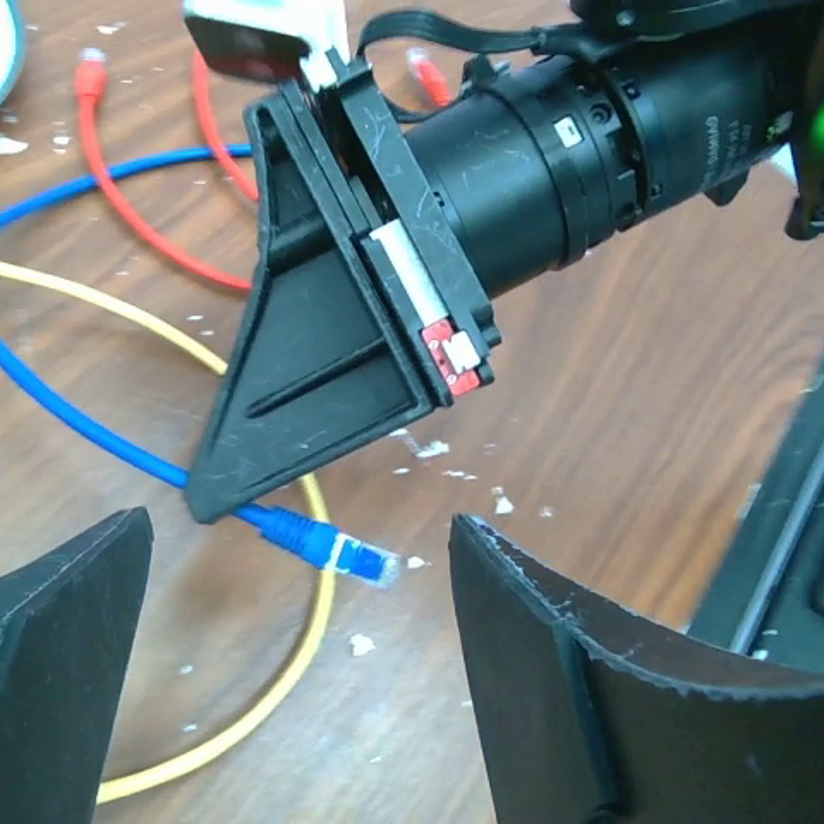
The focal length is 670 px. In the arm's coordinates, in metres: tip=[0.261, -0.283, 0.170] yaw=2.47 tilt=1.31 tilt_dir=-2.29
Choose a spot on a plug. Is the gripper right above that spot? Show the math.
Plug: pixel (352, 555)
Going straight down, the gripper lands at: (238, 634)
Offset right in the image ≈ 0.025 m
Offset up in the image ≈ 0.010 m
Image right, in the arm's axes = (cos(yaw), sin(yaw)) = (cos(2.47), sin(2.47)) = (-0.783, 0.622)
Image up, in the arm's axes = (-sin(yaw), cos(yaw)) = (-0.622, -0.783)
Move = offset right × image right + offset up × image up = 0.025 × (-0.783, 0.622) + 0.010 × (-0.622, -0.783) = (-0.026, 0.008) m
Target = tip + move = (0.261, -0.283) + (-0.026, 0.008) = (0.235, -0.275) m
Length of the move = √((-0.026)² + 0.008²) = 0.027 m
Lined up (within 0.02 m)? 0.027 ≥ 0.02, so no
